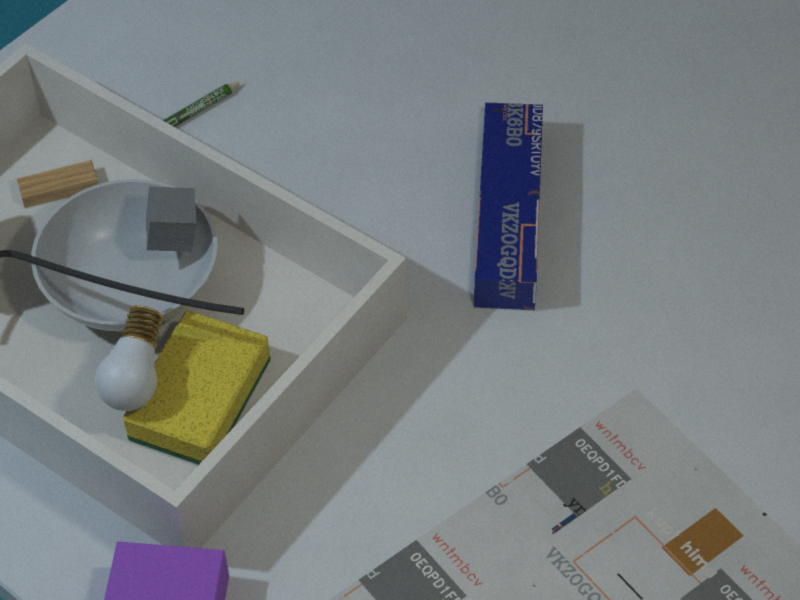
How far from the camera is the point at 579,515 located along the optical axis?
1.336 m

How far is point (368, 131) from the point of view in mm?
1559

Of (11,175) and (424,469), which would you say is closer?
(424,469)

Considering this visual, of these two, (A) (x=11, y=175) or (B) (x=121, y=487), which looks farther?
(A) (x=11, y=175)

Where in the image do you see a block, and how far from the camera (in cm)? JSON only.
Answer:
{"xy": [56, 183], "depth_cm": 150.8}

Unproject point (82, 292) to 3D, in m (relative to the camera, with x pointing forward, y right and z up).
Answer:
(1.453, -0.245, 0.006)

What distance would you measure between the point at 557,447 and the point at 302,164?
33.6 cm

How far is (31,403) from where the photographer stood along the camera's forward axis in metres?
1.311

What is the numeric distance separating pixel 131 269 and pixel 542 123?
1.185 ft

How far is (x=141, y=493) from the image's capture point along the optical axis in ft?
4.207

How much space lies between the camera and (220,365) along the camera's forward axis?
54.30 inches

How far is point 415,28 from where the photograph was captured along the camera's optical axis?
1.629 meters

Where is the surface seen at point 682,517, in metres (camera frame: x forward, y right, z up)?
(1.333, 0.200, -0.154)

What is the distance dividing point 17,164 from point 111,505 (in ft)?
1.127

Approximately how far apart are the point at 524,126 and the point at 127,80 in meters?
0.345

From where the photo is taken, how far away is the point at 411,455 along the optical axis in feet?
4.490

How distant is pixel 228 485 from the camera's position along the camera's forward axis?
1.313 metres

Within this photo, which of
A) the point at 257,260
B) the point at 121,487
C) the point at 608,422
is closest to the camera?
the point at 121,487

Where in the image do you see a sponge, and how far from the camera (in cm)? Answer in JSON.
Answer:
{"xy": [199, 387], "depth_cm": 136.8}
